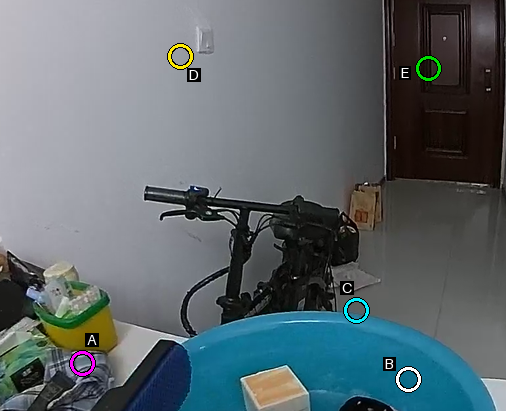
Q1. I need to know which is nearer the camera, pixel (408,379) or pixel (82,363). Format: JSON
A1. {"estimate": "pixel (408,379)"}

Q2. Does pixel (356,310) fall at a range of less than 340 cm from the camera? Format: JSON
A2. {"estimate": true}

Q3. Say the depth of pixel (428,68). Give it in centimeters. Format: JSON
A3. {"estimate_cm": 355}

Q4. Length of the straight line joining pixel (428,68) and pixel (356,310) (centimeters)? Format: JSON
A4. {"estimate_cm": 277}

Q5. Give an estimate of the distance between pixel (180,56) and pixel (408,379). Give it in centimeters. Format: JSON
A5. {"estimate_cm": 119}

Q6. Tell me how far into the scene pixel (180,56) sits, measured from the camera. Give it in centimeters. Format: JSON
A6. {"estimate_cm": 127}

